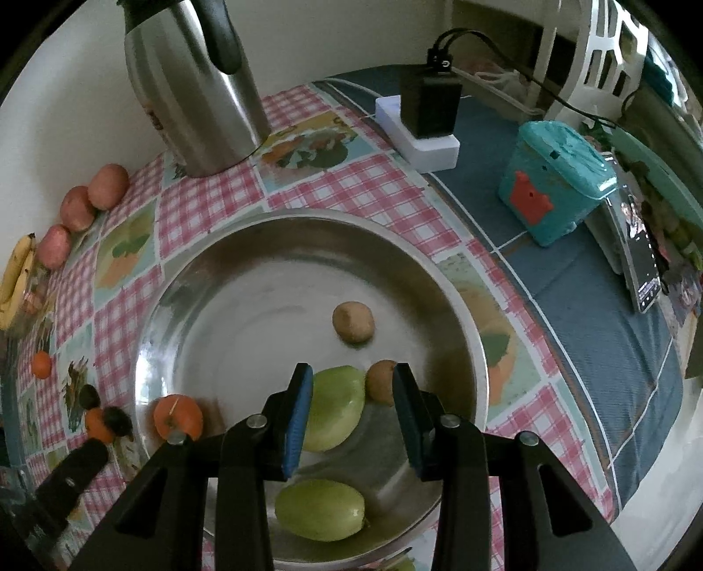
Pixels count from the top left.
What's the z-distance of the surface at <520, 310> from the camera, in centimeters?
Depth: 16.7cm.

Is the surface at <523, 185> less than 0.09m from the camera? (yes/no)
no

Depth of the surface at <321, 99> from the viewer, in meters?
About 0.291m from the camera.

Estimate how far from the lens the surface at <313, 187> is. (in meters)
Looks like 0.223m.

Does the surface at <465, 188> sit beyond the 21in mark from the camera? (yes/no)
no

